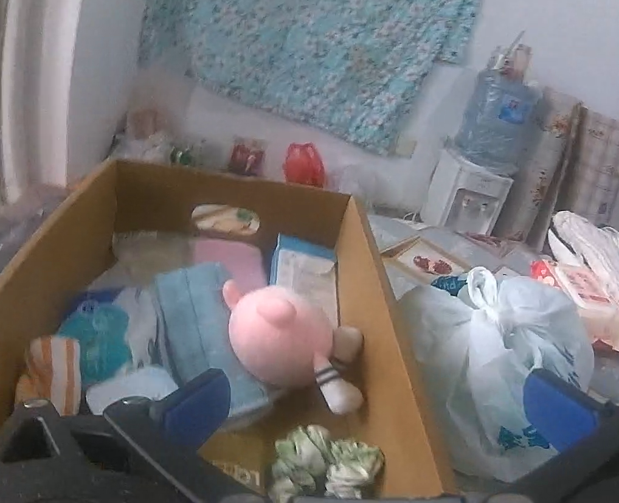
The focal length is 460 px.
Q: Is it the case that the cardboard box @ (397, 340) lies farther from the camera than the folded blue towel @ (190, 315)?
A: nope
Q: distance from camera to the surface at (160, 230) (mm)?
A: 496 millimeters
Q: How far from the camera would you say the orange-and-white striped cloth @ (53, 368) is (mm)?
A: 251 millimeters
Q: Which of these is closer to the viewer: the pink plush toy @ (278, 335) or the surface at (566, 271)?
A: the pink plush toy @ (278, 335)
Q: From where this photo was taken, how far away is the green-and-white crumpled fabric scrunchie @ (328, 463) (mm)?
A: 282 millimeters
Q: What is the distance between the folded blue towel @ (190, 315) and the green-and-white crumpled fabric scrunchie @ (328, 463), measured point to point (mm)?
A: 164 millimeters
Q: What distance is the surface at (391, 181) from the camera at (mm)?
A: 1960 millimeters
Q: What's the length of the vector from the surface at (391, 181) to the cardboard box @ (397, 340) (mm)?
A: 1738 millimeters
